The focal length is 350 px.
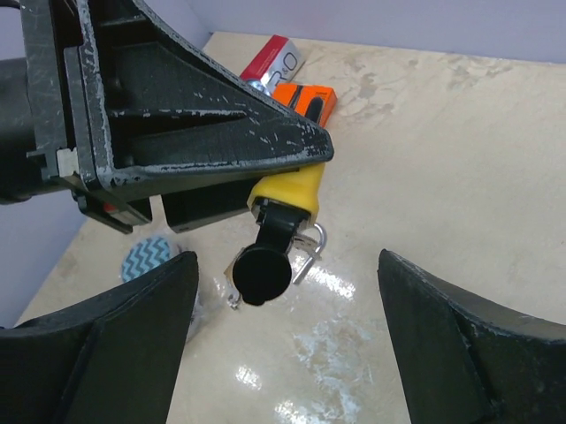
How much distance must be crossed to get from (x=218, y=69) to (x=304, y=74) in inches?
18.87

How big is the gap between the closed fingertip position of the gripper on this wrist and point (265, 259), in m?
0.023

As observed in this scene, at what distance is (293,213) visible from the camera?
0.444 ft

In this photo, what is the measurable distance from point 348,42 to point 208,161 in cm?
52.7

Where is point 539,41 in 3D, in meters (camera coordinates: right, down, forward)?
(0.293, -0.207, 0.402)

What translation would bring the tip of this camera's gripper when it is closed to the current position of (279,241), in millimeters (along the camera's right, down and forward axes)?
(-2, -9, -17)

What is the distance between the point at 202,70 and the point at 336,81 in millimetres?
448

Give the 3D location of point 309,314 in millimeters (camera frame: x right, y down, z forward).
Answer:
(24, 114, 411)

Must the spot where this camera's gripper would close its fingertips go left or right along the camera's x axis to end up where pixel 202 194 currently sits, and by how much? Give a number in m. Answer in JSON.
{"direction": "left", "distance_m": 0.042}

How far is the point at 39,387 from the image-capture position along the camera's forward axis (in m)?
0.058

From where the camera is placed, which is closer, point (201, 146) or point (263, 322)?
point (201, 146)

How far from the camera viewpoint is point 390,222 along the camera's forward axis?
0.417m

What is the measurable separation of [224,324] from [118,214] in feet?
1.123

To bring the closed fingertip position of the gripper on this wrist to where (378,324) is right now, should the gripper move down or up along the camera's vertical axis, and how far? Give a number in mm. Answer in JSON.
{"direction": "down", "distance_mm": 99}

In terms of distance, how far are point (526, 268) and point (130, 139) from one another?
0.374m

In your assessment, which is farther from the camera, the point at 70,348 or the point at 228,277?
the point at 228,277

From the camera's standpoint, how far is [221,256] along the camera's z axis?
1.624 ft

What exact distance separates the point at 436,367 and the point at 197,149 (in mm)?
102

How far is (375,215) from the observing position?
42.7 centimetres

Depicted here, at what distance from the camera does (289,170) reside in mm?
136

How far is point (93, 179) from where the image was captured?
105mm

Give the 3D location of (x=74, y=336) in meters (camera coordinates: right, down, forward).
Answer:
(-0.041, 0.023, 0.066)

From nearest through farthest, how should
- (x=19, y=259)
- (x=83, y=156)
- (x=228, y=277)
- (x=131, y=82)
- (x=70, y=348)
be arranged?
(x=70, y=348) → (x=83, y=156) → (x=131, y=82) → (x=228, y=277) → (x=19, y=259)

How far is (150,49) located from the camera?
0.130 m

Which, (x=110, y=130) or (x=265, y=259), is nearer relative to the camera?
(x=110, y=130)

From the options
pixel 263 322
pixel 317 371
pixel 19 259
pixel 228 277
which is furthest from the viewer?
pixel 19 259

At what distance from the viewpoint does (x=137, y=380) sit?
93 mm
